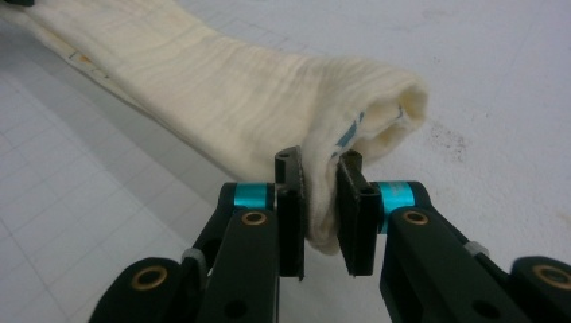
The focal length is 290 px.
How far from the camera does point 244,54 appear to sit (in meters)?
0.188

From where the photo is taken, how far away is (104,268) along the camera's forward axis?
12.9 centimetres

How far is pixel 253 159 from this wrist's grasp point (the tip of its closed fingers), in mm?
36

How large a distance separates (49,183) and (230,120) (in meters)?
0.105

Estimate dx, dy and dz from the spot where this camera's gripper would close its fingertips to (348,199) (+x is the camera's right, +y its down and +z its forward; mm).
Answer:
(9, 4, -30)

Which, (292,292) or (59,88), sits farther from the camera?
(59,88)

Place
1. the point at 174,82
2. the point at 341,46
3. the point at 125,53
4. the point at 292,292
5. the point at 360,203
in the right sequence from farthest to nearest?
the point at 341,46 > the point at 125,53 > the point at 174,82 > the point at 292,292 > the point at 360,203

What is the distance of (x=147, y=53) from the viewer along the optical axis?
0.643 feet

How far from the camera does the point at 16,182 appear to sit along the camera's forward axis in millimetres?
160

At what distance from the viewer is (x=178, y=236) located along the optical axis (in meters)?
0.137

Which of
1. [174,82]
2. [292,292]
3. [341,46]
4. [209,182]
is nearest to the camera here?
[292,292]

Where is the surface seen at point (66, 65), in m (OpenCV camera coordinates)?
(-0.171, -0.075, 0.228)

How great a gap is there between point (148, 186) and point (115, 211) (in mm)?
20

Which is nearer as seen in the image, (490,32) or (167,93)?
(167,93)

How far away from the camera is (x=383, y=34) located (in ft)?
0.784

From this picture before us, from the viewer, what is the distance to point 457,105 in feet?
0.606

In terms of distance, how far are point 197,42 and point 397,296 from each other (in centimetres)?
19.7

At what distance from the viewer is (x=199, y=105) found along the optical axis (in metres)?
0.166

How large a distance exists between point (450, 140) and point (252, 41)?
165mm

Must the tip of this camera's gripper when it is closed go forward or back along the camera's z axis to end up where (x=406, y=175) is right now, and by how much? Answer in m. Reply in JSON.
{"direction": "forward", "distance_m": 0.041}

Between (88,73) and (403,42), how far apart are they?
0.784 feet

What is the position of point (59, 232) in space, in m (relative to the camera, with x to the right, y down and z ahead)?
(-0.109, 0.034, 0.140)

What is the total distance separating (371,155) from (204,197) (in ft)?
0.287

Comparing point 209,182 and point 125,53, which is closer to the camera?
point 209,182

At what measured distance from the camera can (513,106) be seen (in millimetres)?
183

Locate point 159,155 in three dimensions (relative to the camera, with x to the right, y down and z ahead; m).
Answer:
(-0.072, -0.003, 0.168)

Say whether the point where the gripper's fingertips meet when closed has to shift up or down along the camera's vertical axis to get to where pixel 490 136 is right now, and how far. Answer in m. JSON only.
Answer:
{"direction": "up", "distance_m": 0.021}
